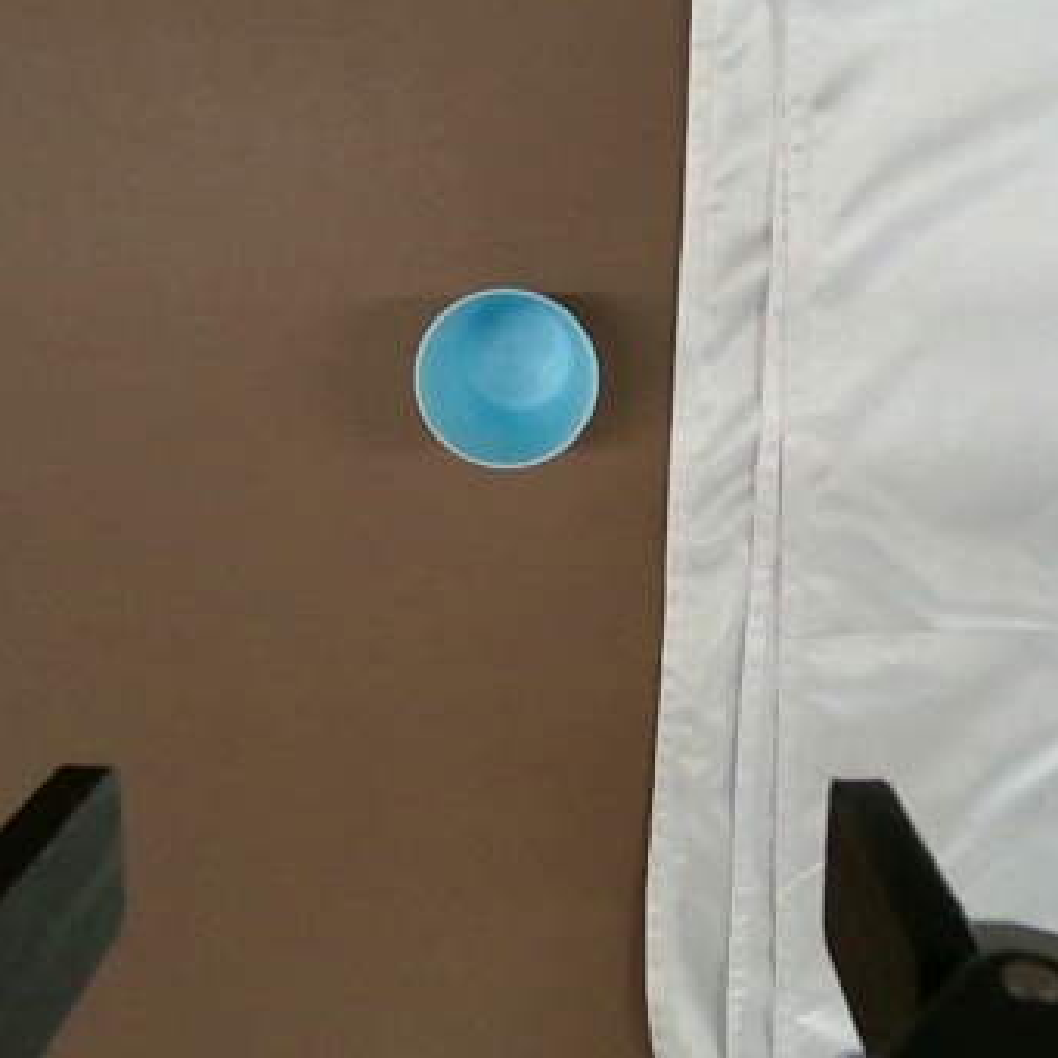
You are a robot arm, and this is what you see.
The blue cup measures 0.084 metres across.
